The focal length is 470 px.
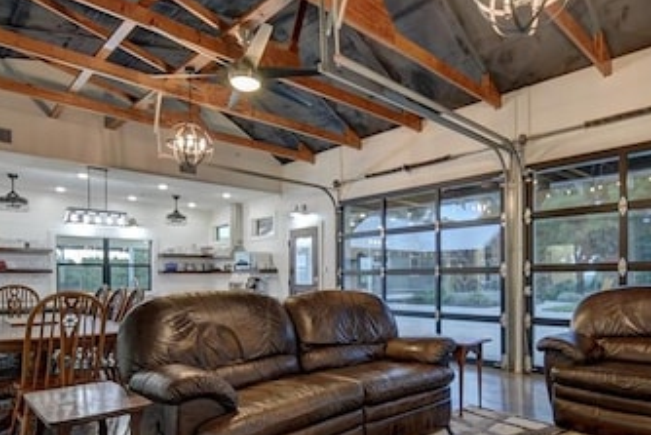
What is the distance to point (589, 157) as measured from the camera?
513 centimetres

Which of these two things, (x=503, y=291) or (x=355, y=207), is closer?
(x=503, y=291)

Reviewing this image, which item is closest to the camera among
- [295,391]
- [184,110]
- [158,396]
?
[158,396]

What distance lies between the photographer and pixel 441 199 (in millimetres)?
6766

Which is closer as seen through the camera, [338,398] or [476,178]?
[338,398]

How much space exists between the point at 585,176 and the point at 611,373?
2864 mm

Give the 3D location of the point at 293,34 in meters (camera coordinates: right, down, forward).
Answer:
(-0.28, -1.78, 5.17)

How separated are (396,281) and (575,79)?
3.64 metres

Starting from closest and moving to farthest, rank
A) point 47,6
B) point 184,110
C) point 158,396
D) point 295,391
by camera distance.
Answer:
point 158,396, point 295,391, point 47,6, point 184,110

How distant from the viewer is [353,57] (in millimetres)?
5900

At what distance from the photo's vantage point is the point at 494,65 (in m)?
5.74

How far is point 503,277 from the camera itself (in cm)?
574

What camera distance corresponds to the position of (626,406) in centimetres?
295

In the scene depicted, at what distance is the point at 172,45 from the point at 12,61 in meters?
2.20

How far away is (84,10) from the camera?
5298mm

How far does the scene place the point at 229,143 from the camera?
802cm

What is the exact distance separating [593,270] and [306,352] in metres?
3.50

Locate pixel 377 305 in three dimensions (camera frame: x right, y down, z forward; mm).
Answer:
(463, 781, 3971)

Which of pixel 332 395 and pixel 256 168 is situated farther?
pixel 256 168

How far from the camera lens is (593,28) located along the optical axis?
4.80m

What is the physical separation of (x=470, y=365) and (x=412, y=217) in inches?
94.5

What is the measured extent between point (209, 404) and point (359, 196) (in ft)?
19.3

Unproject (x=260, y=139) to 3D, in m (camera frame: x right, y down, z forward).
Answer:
(-1.06, -1.24, 8.54)
